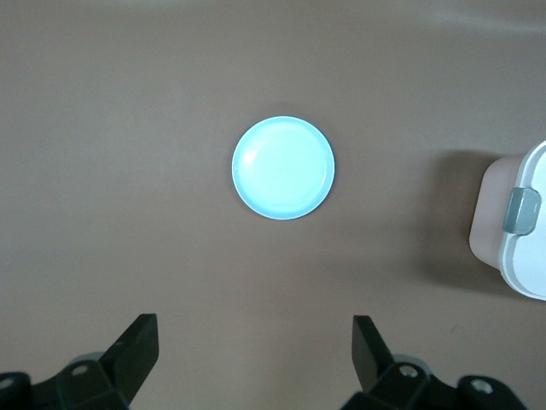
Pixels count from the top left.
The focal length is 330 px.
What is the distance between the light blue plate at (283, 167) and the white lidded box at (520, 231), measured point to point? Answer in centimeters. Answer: 37.7 cm
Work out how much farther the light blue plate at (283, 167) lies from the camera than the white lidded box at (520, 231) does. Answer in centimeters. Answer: 15.2 cm
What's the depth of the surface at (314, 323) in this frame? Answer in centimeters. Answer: 64.2 cm
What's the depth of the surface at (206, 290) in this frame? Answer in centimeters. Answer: 64.3 cm
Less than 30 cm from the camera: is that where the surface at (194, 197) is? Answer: No
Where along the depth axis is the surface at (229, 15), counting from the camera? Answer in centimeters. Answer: 59.5 cm
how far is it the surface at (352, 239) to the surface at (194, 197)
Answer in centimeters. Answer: 30.9 cm
